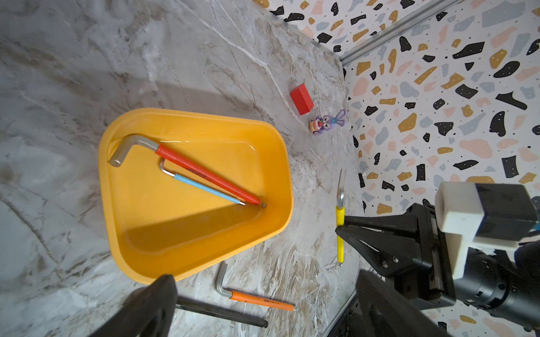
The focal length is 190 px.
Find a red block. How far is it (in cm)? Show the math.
Location: (301, 98)
Edges: (296, 87), (308, 112)
Size in the image = sqrt((308 - 296)^2 + (112 - 87)^2) = 28 px
True size: about 6.1 cm
Depth = focal length * true size / size in the image = 190 * 6.1 / 28 = 41.4 cm
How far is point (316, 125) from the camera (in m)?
0.474
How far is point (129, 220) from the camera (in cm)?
21.4
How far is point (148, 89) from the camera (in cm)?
24.3
